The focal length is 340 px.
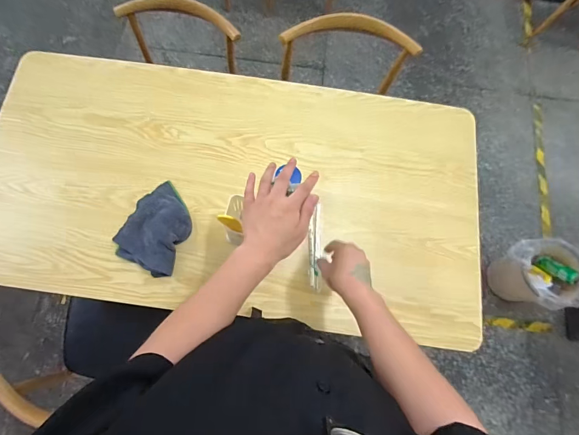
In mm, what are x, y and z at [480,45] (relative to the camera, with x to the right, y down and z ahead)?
(937, -855, 1783)

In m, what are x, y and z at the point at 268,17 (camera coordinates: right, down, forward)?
(-0.116, -1.026, 1.751)

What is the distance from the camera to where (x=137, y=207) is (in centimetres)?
74.5

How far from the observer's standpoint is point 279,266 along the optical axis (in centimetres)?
75.5

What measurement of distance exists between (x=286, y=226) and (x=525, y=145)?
1.620m

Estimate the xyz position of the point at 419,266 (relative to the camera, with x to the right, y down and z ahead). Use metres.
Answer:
(0.287, 0.110, 0.789)

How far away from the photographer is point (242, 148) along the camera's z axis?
0.807 meters

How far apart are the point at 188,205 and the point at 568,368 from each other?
1.611 metres

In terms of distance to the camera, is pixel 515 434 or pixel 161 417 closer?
pixel 161 417

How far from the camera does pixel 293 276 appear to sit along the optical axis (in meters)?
0.746

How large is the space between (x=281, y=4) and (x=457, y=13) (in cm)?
88.4

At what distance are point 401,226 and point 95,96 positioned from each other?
2.629 feet

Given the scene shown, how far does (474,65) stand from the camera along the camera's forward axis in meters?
1.768

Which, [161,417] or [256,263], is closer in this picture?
[161,417]

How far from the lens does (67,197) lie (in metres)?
0.729

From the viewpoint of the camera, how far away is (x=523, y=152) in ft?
5.470

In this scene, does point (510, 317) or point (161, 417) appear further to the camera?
point (510, 317)

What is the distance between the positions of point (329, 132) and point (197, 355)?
2.096ft

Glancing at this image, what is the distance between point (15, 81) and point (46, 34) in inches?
43.48

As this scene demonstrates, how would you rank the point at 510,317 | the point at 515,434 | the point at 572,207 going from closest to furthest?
1. the point at 515,434
2. the point at 510,317
3. the point at 572,207

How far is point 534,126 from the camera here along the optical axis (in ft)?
5.578

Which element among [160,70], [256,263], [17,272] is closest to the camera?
[256,263]

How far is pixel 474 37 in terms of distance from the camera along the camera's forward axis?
5.870ft
